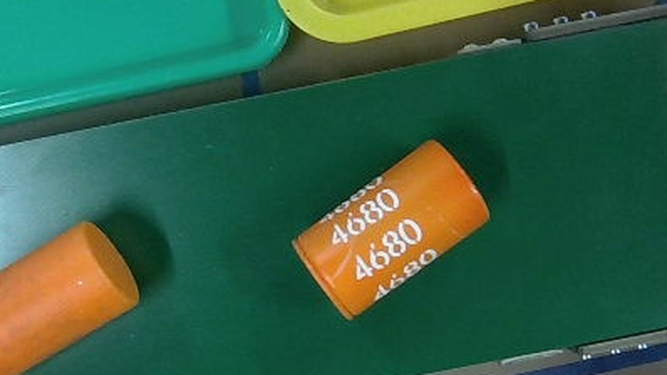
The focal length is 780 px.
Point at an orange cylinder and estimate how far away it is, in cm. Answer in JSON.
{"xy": [72, 283], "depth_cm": 35.2}
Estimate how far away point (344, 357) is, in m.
0.381
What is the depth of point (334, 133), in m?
0.373
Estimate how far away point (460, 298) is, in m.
0.380
